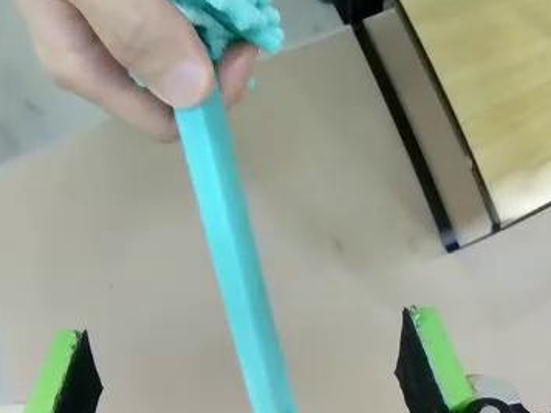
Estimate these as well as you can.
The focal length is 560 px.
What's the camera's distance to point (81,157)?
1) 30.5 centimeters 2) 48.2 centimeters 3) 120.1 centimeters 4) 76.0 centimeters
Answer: 2
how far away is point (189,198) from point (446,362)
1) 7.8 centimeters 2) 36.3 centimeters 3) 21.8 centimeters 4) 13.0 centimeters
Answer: 2
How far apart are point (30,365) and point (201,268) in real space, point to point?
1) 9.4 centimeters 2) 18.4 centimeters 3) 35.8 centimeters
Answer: 2
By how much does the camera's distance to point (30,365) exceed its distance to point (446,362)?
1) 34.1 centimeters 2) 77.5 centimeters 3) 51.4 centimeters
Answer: 1
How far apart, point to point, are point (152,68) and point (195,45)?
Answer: 1.4 centimeters
